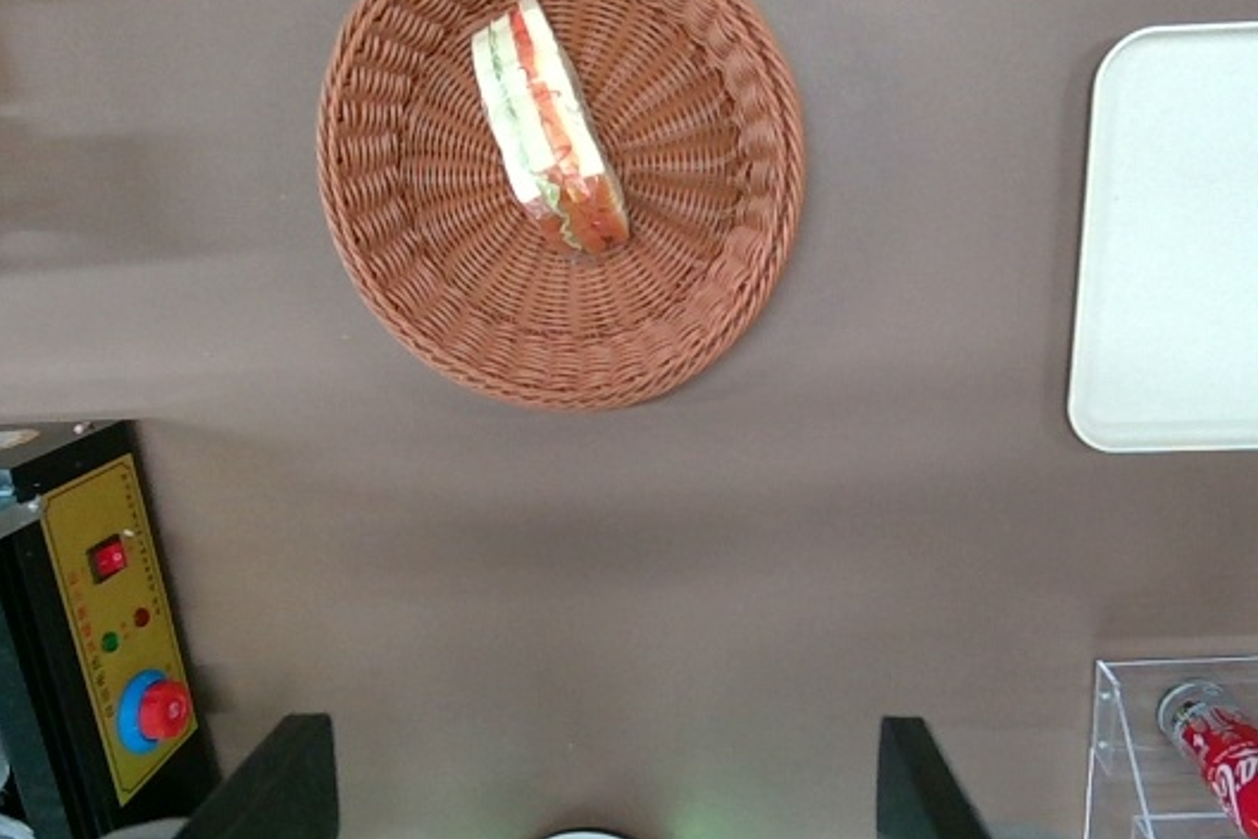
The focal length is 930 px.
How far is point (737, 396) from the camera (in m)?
0.64
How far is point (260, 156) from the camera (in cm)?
61.5
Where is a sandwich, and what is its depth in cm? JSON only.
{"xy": [546, 129], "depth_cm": 50.0}
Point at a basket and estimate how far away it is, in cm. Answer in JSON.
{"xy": [391, 256], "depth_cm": 59.7}
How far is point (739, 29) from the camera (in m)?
0.52
